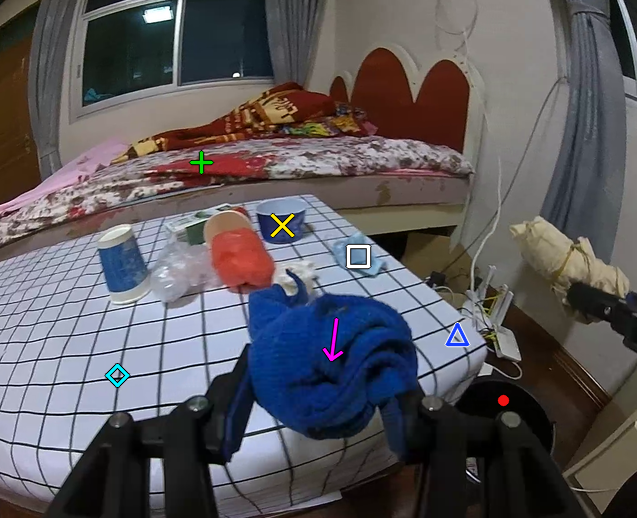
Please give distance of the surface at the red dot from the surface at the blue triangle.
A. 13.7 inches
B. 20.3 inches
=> A. 13.7 inches
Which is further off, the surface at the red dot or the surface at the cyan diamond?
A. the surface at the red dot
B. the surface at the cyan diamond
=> A. the surface at the red dot
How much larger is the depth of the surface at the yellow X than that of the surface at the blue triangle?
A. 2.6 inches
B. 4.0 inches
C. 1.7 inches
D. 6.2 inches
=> D. 6.2 inches
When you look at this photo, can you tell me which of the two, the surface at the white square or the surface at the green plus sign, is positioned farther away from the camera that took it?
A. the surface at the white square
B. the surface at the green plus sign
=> B. the surface at the green plus sign
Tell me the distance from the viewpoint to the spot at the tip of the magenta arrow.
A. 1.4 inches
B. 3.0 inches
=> B. 3.0 inches
